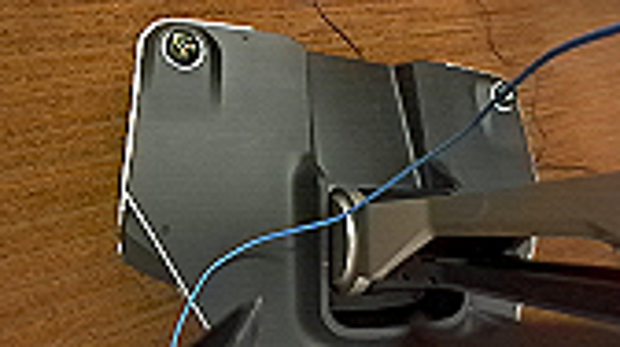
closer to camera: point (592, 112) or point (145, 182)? point (145, 182)
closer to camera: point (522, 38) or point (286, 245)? point (286, 245)
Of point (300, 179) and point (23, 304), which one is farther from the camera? point (23, 304)
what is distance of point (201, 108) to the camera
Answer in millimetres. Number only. 424
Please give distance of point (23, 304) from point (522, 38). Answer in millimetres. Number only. 1441
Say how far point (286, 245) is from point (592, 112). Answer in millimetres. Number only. 1337
